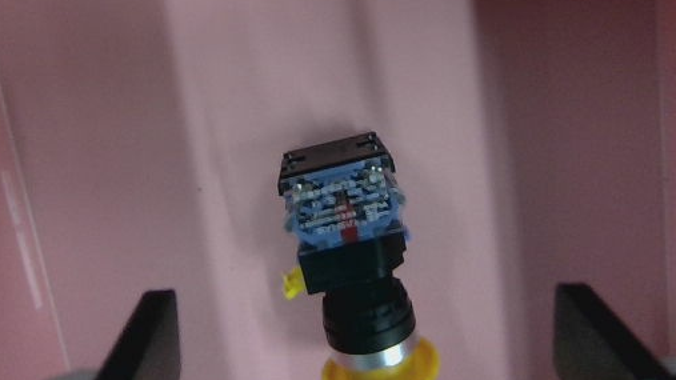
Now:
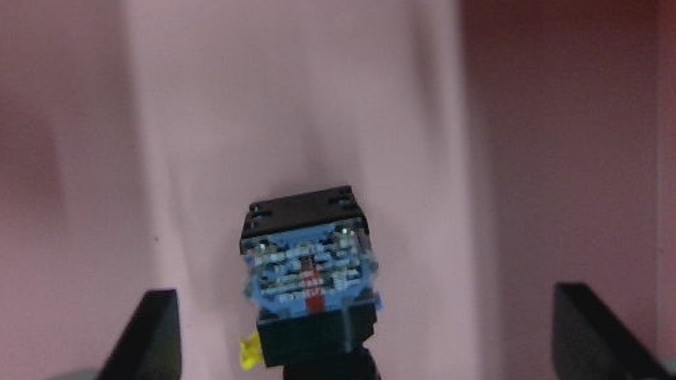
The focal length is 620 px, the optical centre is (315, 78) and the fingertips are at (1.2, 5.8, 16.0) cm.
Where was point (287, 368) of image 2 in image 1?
[327, 294]
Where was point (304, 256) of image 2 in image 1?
[338, 192]
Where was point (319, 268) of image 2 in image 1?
[352, 202]
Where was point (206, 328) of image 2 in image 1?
[248, 270]
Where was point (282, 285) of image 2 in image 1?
[319, 219]
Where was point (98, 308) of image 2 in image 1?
[149, 255]
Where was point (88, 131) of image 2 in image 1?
[132, 93]
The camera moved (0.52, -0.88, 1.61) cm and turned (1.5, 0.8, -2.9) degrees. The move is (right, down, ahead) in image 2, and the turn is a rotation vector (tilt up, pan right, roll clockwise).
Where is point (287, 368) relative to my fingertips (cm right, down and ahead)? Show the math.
Same point in image 1: (327, 294)
Lens distortion: small
Without the rotation = (327, 294) rotated by (-1.5, -0.8, 2.9) degrees = (307, 312)
Parallax in y = 312 - 368 = -56 px
Pixels from centre = 312 - 78 = 234 px
Depth = (focal length · move down - pixels from centre · move ahead) / parallax = (620 · (-0.88) - 234 · 1.61) / (-56) = (-545.6 - 376.74) / (-56) = -922.34 / (-56) = 16.5 cm
Right of the camera = (x - centre x) · depth / focal length = (287 - 315) · 16.5 / 620 = -0.7 cm
Down from the camera = (y - centre y) · depth / focal length = (368 - 78) · 16.5 / 620 = 7.7 cm
From the fingertips = (right, down, depth) - fingertips = (-0.7, 7.7, 16.5) - (1.2, 5.8, 16.0) = (-1.9, 1.9, 0.5) cm
Between the fingers? no
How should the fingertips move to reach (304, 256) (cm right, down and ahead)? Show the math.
Same point in image 1: (338, 192)
Lens distortion: small
Without the rotation = (338, 192) rotated by (-1.5, -0.8, 2.9) degrees = (323, 210)
Parallax in y = 210 - 256 = -46 px
Pixels from centre = 210 - 78 = 132 px
Depth = (focal length · move down - pixels from centre · move ahead) / parallax = (620 · (-0.88) - 132 · 1.61) / (-46) = (-545.6 - 212.52) / (-46) = -758.12 / (-46) = 16.5 cm
Right of the camera = (x - centre x) · depth / focal length = (304 - 315) · 16.5 / 620 = -0.3 cm
Down from the camera = (y - centre y) · depth / focal length = (256 - 78) · 16.5 / 620 = 4.7 cm
From the fingertips = (right, down, depth) - fingertips = (-0.3, 4.7, 16.5) - (1.2, 5.8, 16.0) = (-1.5, -1.1, 0.5) cm
Between the fingers? maybe
